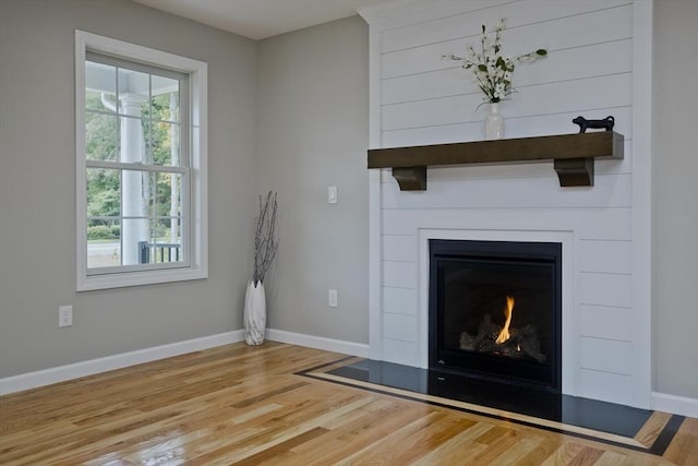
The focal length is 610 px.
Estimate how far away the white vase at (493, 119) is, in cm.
335.7
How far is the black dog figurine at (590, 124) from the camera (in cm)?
298.6
